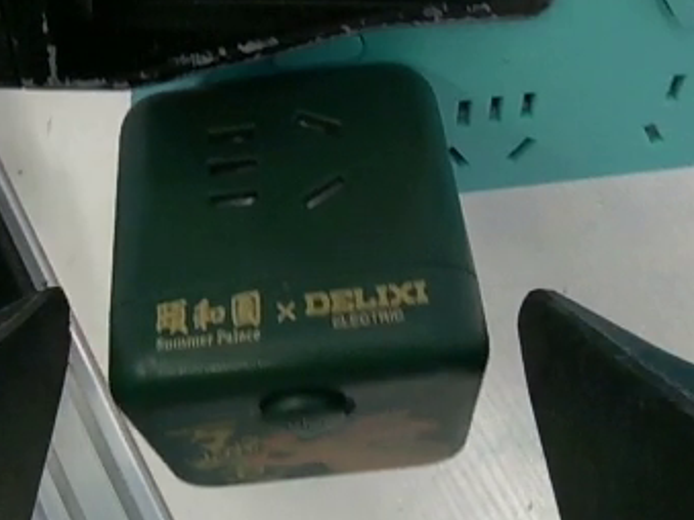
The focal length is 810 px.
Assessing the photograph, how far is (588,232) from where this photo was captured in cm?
31.3

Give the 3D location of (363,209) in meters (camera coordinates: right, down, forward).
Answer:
(0.002, -0.008, 0.123)

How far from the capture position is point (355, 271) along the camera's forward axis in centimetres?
11.8

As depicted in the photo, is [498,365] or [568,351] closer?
[568,351]

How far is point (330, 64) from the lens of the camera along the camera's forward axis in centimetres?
13.8

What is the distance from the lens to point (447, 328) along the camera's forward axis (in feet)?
0.375

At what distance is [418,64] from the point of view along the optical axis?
14.3 centimetres

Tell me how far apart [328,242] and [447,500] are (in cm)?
23.1

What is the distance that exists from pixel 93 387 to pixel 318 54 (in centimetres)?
29.0

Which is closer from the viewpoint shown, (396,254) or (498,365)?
(396,254)

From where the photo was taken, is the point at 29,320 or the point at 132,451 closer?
the point at 29,320

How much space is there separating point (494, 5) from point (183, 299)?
6.5cm

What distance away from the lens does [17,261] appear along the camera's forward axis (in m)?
0.398

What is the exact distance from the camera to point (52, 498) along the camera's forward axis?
1.268ft

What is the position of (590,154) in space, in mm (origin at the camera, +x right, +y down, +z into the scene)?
(51, -22, 170)

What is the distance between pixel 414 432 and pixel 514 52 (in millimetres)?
68

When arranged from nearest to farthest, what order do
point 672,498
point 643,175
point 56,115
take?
point 672,498 → point 643,175 → point 56,115

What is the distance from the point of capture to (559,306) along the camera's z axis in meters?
0.134

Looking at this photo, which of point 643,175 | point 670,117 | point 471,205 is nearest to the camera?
point 670,117

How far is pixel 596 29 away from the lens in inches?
5.50

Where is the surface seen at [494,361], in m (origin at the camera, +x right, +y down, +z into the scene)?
(0.057, 0.039, 0.323)

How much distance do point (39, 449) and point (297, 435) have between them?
4.3cm

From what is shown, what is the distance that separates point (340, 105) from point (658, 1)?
0.057 metres
